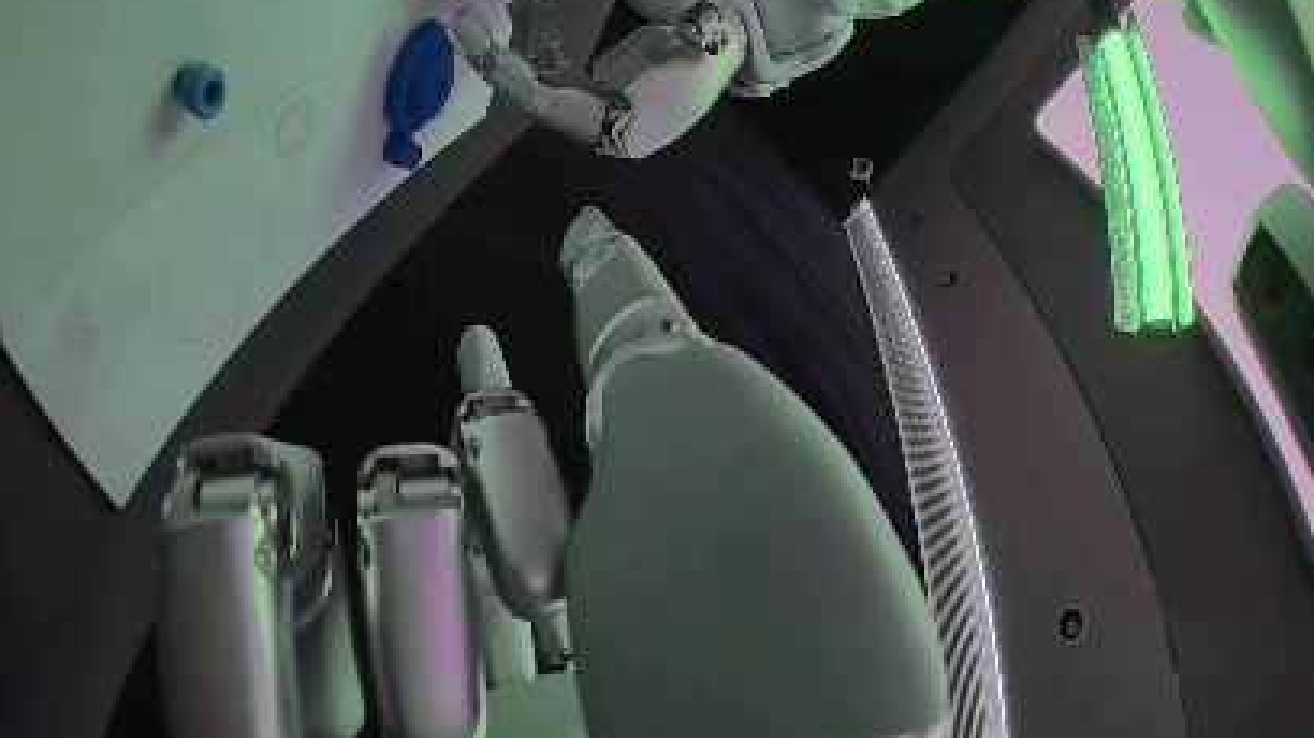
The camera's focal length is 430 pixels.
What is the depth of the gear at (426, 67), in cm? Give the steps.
Physical size ≈ 5.5 cm
Opposite edges: (397, 126), (444, 31)
Size in the image = √((444 − 397)² + (126 − 31)²) = 106 px
Depth = focal length × physical size / size in the image = 430 × 5.5 / 106 = 22.3 cm
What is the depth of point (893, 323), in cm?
219.2
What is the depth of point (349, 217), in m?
0.250
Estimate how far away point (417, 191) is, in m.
0.352
